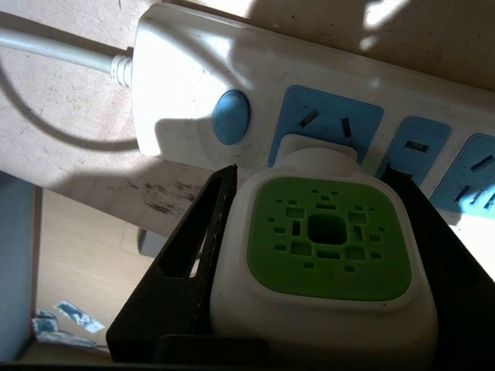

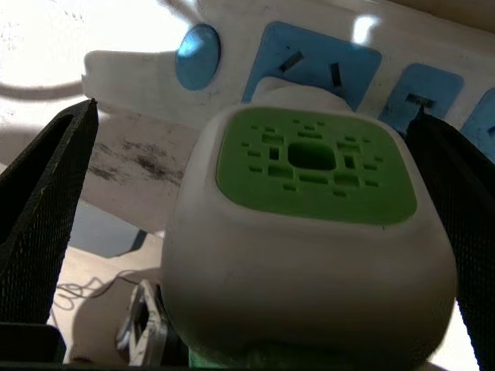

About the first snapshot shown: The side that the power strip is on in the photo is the right.
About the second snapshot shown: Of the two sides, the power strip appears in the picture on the right.
